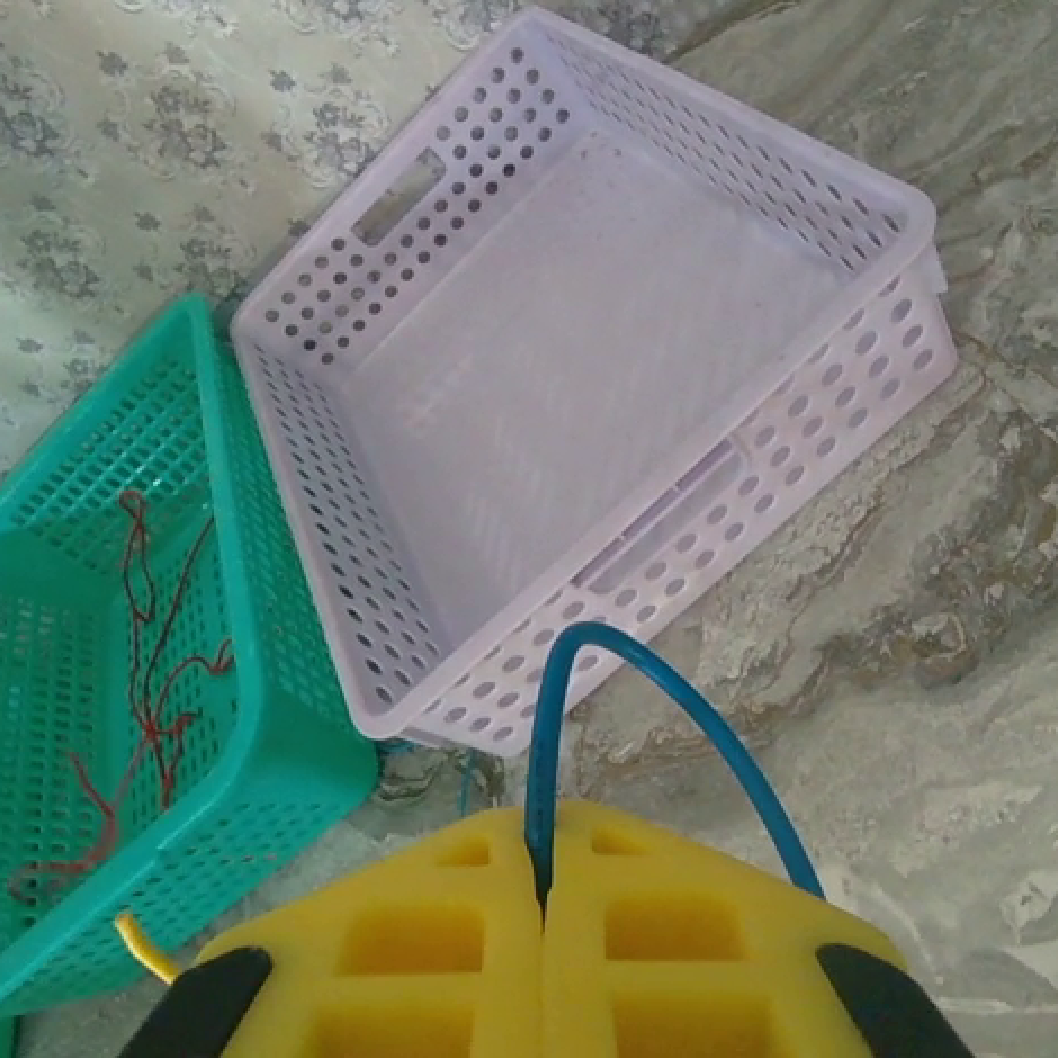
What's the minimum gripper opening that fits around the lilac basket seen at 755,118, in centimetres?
The lilac basket seen at 755,118 is approximately 25.3 centimetres in width.

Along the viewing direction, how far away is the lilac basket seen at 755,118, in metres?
The camera is separated from the lilac basket seen at 755,118 by 0.327 metres.

